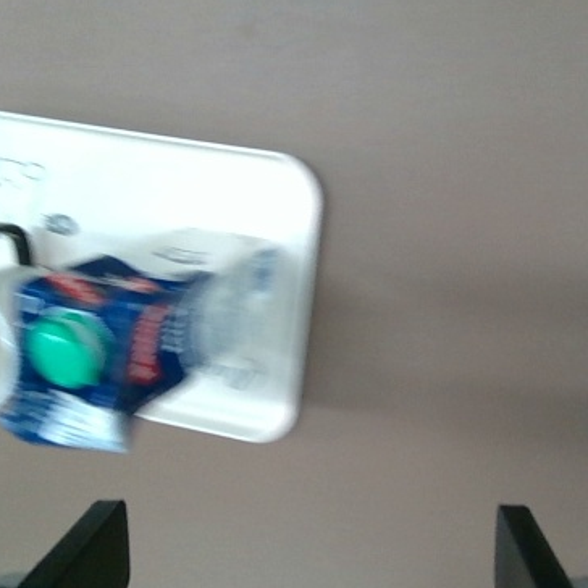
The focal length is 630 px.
- Is the milk located at (121,348) on the left or right of the gripper as seen in the photo?
- The answer is left.
- Along the gripper's forward direction, how far do the fingertips have left to the milk located at (121,348)?
- The milk located at (121,348) is 12.4 centimetres ahead.
- From the wrist camera's point of view, how high or low is the milk located at (121,348) relative to the gripper's aim?
- Nudge it 2.1 centimetres up.
